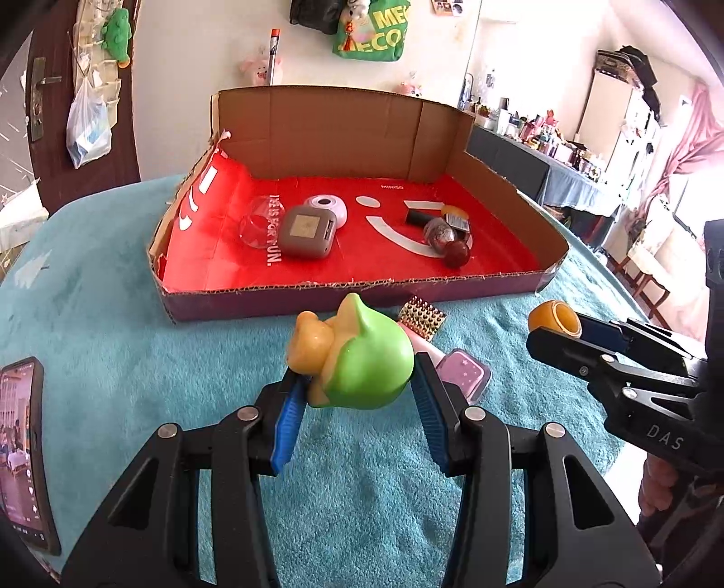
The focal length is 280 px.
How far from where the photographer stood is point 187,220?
8.14 inches

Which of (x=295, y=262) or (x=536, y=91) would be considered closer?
(x=295, y=262)

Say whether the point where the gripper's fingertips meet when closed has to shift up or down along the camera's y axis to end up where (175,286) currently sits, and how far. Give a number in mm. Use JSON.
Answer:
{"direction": "up", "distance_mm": 37}

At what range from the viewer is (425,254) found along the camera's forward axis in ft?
0.922

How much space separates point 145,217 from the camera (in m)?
0.269

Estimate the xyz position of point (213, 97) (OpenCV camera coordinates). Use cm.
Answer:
(-17.6, -23.0, 24.3)

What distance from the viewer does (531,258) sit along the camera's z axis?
27.5cm

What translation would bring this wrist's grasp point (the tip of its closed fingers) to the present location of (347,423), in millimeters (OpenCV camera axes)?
(-7, 44, 19)

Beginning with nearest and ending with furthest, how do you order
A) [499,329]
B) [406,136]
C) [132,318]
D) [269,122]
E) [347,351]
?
[347,351] < [132,318] < [499,329] < [269,122] < [406,136]

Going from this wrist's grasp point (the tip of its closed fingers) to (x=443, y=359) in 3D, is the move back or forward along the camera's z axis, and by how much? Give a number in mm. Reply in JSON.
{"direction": "forward", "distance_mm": 42}

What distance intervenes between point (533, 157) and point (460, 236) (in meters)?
1.149

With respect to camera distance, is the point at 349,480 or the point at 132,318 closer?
the point at 349,480

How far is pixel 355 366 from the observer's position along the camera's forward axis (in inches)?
3.49

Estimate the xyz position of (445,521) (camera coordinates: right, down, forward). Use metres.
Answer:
(0.048, 0.129, 0.109)

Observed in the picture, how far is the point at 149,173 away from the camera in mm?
1075

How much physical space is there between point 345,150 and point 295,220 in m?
0.189

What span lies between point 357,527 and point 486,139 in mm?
1674

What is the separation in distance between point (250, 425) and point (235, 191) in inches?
11.41

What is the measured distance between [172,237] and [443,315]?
20.3cm

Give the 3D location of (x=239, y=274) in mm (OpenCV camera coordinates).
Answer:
(-99, -12, 217)

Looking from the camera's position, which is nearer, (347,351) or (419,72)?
(347,351)

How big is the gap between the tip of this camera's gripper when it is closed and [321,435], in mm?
54

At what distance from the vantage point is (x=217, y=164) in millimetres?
291

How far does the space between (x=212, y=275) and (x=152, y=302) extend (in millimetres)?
61

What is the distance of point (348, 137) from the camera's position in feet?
1.156

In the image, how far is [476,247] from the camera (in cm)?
31.2

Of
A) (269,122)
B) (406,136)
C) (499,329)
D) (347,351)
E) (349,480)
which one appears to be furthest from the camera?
(406,136)
